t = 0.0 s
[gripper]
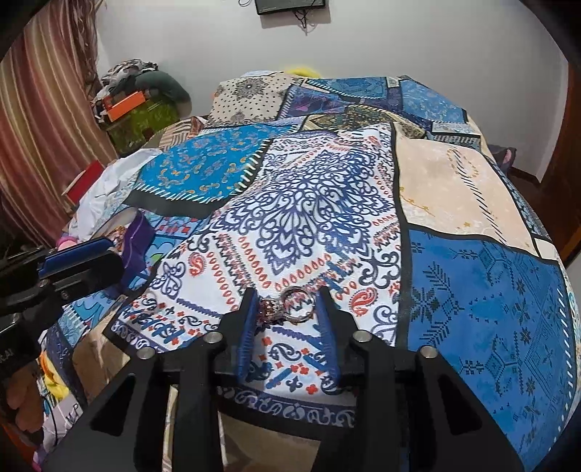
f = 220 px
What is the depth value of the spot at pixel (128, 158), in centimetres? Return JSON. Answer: {"value_cm": 77.8}
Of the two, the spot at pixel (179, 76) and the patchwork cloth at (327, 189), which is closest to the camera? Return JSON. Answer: {"value": "patchwork cloth at (327, 189)"}
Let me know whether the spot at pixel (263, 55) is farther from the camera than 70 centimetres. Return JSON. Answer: {"value": true}
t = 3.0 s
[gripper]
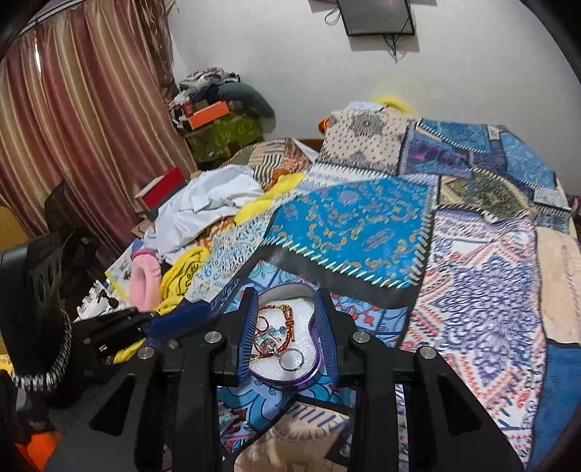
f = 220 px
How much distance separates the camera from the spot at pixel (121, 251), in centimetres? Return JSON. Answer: {"value_cm": 141.0}
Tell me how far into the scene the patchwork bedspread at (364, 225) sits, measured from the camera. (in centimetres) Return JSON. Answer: {"value_cm": 28.9}
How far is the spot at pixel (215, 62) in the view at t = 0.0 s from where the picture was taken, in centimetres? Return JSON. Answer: {"value_cm": 114.1}
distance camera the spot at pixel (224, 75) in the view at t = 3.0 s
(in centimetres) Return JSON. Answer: {"value_cm": 127.5}
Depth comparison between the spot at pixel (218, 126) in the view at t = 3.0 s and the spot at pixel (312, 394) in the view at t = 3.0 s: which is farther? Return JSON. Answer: {"value": "spot at pixel (218, 126) in the view at t = 3.0 s"}
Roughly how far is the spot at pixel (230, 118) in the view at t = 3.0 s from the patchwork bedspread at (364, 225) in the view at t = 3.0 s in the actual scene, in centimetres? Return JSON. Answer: {"value_cm": 145.2}
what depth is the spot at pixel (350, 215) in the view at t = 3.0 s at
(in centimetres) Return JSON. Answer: {"value_cm": 31.0}
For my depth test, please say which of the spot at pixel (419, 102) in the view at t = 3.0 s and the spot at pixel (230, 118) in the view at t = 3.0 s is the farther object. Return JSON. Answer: {"value": "spot at pixel (230, 118) in the view at t = 3.0 s"}
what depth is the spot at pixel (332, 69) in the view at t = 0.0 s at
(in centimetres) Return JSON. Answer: {"value_cm": 106.1}
